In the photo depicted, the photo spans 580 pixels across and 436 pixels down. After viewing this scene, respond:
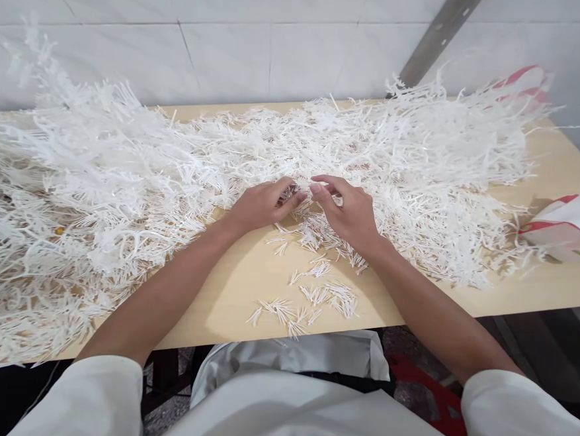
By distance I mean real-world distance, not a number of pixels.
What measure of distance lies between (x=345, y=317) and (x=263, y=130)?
46.1 centimetres

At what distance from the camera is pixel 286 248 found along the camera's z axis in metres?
0.34

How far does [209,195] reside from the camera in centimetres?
33.8

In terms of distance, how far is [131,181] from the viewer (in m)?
0.22

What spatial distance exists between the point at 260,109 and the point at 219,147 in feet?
0.71

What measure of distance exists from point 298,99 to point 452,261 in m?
0.53

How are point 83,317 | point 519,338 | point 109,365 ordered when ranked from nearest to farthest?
1. point 109,365
2. point 83,317
3. point 519,338

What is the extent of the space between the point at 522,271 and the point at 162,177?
55.7 cm

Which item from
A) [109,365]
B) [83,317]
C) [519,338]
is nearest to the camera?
[109,365]

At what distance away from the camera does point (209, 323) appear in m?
0.28

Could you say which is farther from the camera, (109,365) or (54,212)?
(54,212)

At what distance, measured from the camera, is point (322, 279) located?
32.0 cm

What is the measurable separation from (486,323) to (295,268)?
54.78 inches

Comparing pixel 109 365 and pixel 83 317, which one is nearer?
pixel 109 365

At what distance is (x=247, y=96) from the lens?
19.03 inches

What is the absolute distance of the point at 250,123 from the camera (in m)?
0.44

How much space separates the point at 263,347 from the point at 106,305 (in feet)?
0.87

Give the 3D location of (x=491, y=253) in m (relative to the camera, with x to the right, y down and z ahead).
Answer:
(0.336, 0.080, 0.380)

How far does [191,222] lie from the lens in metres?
0.31

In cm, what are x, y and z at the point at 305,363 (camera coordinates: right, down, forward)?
(2.3, 30.8, 32.3)

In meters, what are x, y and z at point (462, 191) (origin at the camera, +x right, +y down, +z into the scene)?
(0.311, -0.061, 0.413)

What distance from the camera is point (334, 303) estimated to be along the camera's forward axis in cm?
30.5

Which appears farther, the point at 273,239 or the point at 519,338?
the point at 519,338
